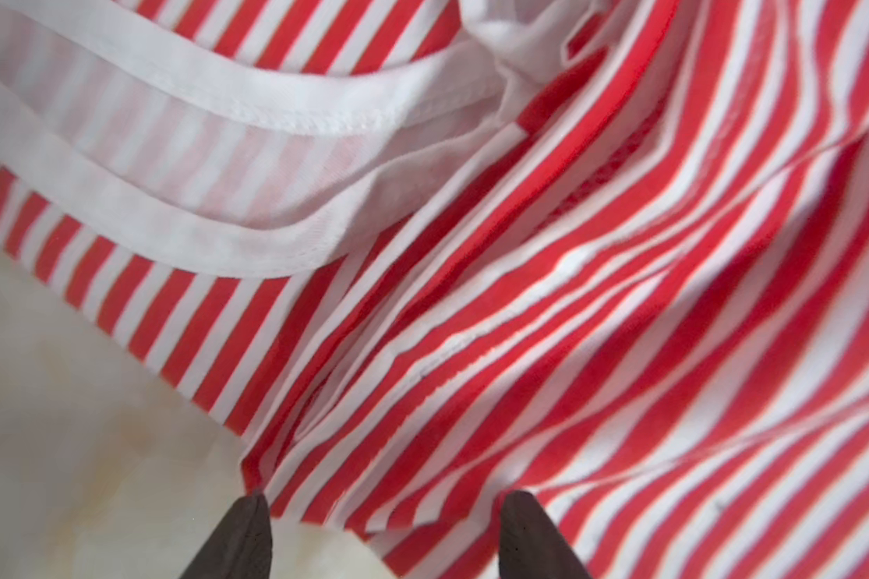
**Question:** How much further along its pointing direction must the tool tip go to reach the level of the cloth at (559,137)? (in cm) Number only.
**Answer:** 3.1

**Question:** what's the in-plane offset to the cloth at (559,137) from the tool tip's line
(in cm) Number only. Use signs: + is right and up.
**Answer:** [+3.4, +6.0]

